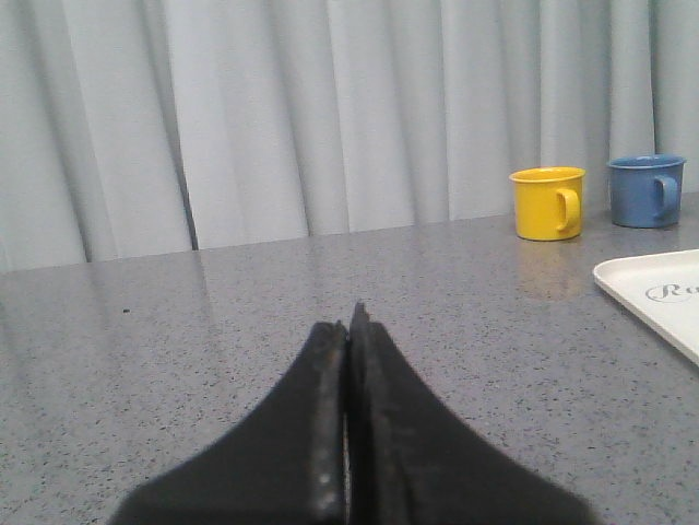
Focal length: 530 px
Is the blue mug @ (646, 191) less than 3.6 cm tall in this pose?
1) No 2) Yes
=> 1) No
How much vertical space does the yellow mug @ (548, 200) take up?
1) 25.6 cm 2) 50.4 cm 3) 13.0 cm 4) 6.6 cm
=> 4) 6.6 cm
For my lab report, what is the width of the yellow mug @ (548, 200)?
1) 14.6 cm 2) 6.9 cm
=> 2) 6.9 cm
